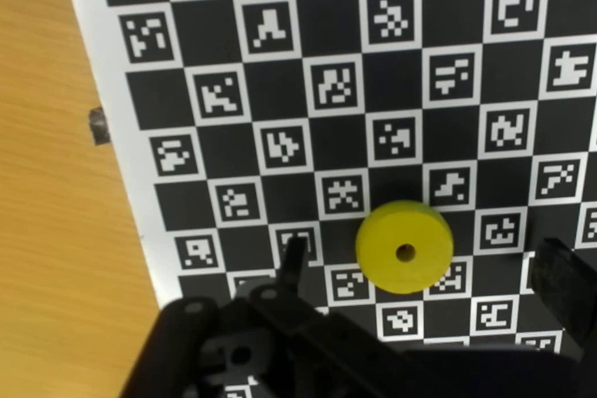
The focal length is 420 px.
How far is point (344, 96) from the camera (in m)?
0.14
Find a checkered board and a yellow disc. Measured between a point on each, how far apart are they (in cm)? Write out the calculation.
Checkered board: pixel (314, 101), depth ≈ 14.5 cm
Yellow disc: pixel (403, 235), depth ≈ 15.3 cm
Gap in the image plane ≈ 5.6 cm
Depth gap = 15.3 - 14.5 = 0.8 cm
Total distance = √(gap in the image plane² + depth gap²) = √(5.6² + 0.8²) = 5.7 cm
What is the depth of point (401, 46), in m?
0.14
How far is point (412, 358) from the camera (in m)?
0.09
